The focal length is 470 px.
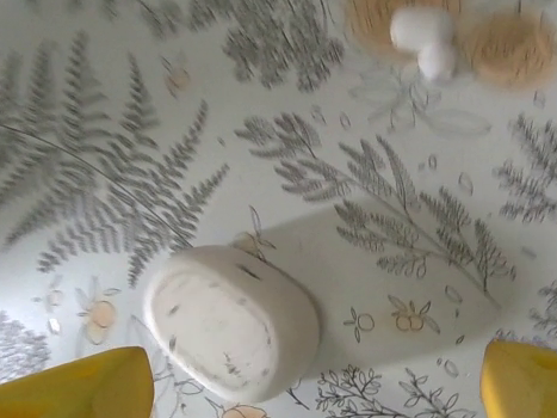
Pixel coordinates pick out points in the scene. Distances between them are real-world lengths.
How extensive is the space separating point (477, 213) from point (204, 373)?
10.2 centimetres

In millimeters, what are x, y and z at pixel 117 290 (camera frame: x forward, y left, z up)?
(192, 64, -33)

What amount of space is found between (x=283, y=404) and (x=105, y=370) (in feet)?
0.321

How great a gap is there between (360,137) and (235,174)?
0.164 feet

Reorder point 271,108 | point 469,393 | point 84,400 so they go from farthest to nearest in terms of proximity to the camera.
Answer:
point 271,108, point 469,393, point 84,400

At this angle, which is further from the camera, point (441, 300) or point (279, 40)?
point (279, 40)

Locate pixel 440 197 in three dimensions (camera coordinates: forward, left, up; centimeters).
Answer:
(15.5, -5.5, 0.4)

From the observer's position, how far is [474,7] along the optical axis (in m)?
0.157

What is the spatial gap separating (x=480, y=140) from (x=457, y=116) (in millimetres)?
11

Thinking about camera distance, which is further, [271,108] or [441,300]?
[271,108]

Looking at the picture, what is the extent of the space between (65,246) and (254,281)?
0.318ft

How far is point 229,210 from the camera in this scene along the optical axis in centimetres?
18.0

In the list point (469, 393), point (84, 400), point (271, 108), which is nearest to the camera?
point (84, 400)

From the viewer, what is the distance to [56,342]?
0.199 m

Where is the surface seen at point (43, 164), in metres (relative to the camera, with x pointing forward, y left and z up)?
(0.211, 0.103, 0.020)

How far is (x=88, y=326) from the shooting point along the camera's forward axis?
7.68 inches

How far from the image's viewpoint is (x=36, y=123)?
215 mm

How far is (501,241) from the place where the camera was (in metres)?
0.147

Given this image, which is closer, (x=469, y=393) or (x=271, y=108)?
(x=469, y=393)

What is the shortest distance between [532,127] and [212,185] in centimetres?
11.6

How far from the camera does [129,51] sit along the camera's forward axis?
0.664 feet

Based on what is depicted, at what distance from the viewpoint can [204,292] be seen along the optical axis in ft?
0.487

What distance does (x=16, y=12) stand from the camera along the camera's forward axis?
226 millimetres
